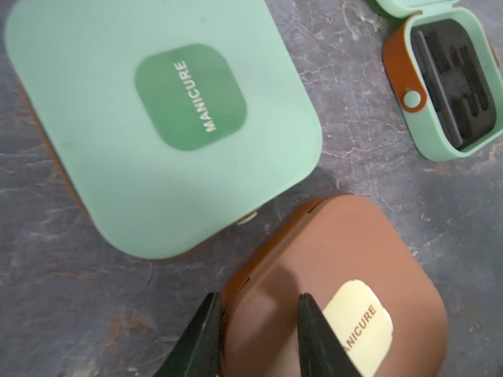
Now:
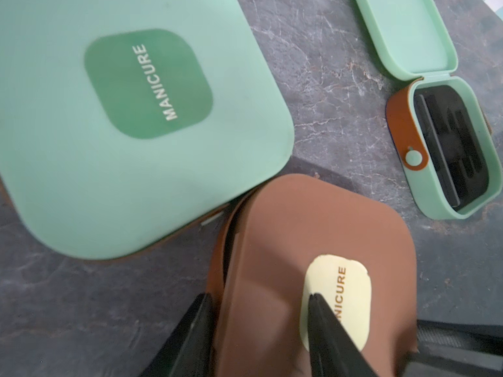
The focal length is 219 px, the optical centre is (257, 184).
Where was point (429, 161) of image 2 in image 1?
[428, 102]
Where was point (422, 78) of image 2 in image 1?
[420, 12]
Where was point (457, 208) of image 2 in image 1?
[460, 147]
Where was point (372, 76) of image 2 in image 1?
[366, 17]
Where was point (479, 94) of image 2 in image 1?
[488, 27]
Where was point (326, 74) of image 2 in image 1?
[316, 19]
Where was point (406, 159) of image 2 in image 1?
[404, 101]
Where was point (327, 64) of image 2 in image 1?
[316, 8]
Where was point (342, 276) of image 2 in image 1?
moved
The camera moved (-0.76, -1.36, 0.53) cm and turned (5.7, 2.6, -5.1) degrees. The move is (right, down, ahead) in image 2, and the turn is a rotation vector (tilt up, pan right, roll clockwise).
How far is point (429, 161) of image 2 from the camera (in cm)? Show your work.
Match in image 1: (428, 102)
Lens distortion: small, but non-square pixels can throw off triangulation
Estimated depth ~ 16.1 cm
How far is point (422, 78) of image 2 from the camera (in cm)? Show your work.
Match in image 1: (420, 12)
Lens distortion: small, but non-square pixels can throw off triangulation
Estimated depth ~ 18.2 cm
